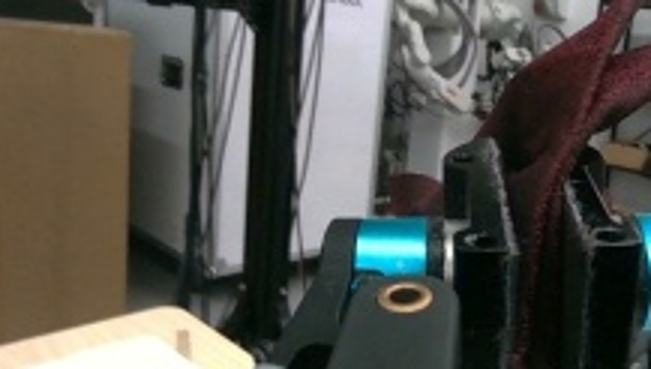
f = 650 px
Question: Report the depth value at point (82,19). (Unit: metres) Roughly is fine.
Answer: ~2.19 m

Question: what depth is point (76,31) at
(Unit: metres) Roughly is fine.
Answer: ~1.94 m

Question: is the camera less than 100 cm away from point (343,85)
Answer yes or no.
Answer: no

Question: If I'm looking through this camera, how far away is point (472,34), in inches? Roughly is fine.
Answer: ~118 in

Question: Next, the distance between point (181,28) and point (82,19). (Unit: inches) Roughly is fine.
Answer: ~12 in

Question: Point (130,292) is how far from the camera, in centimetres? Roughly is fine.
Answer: ~234 cm

